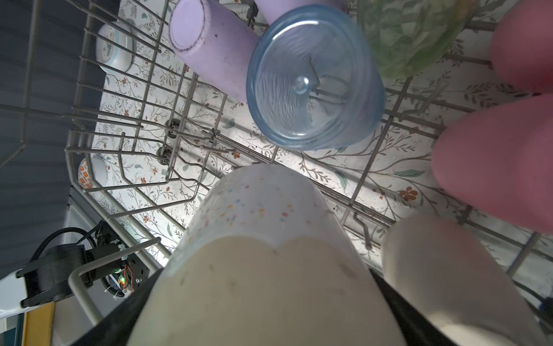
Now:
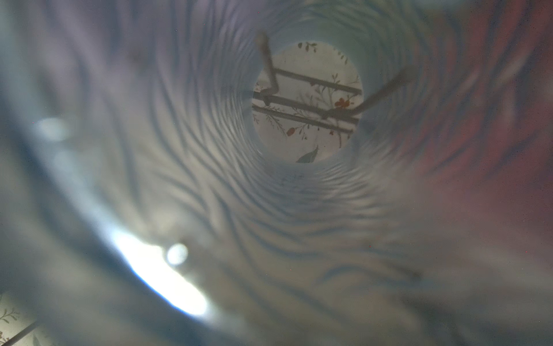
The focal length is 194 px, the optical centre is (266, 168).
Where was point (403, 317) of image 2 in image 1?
moved
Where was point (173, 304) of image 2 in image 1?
moved
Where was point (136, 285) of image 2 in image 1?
moved
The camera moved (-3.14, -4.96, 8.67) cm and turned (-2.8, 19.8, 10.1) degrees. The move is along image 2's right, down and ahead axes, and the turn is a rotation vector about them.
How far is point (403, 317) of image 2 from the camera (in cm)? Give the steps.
Same point in image 1: it moved, so can't triangulate
Depth ≈ 6.5 cm
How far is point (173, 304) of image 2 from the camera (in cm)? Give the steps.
Same point in image 1: it moved, so can't triangulate
Depth ≈ 6.2 cm
